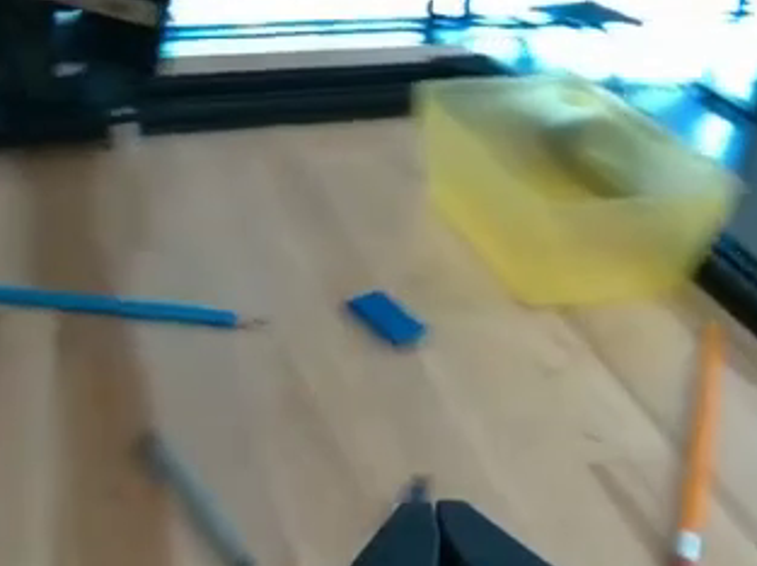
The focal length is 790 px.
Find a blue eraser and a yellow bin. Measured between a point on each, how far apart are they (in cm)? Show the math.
Blue eraser: at (397, 327), depth ≈ 41.1 cm
Yellow bin: at (542, 214), depth ≈ 39.7 cm
Difference across the image ≈ 9.2 cm
Depth difference = 41.1 - 39.7 = 1.4 cm
Distance = √(difference across the image² + depth difference²) = √(9.2² + 1.4²) = 9.3 cm
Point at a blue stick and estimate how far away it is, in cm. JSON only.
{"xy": [97, 303], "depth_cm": 41.8}
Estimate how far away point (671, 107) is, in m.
3.288
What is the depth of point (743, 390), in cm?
39.4
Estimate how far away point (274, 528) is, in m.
0.311
